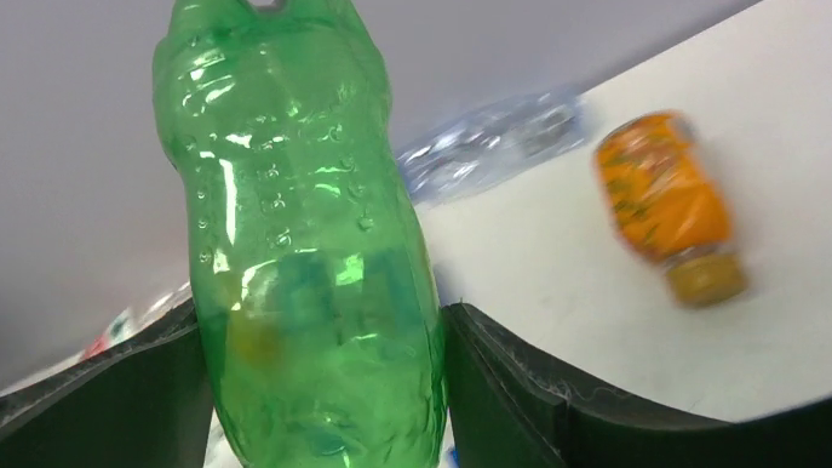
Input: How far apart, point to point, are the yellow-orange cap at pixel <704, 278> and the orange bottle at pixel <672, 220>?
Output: 3.7 cm
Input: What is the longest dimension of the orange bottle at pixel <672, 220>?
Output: 12.3 cm
